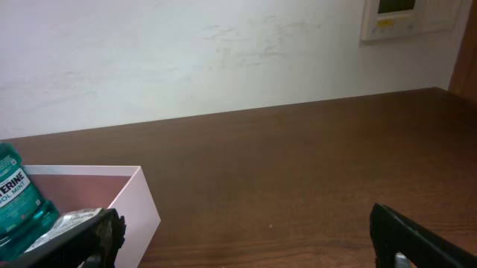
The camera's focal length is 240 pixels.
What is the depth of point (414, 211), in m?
0.298
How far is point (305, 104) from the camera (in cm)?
61.9
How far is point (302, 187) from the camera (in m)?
0.355
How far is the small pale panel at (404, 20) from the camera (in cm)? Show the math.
Physical span ~ 22.0 cm
Edge pixels: (362, 20), (455, 20)
Apparent span = 455 - 362 = 93 px
Depth = focal length * physical span / apparent span = 240 * 22.0 / 93 = 56.8 cm
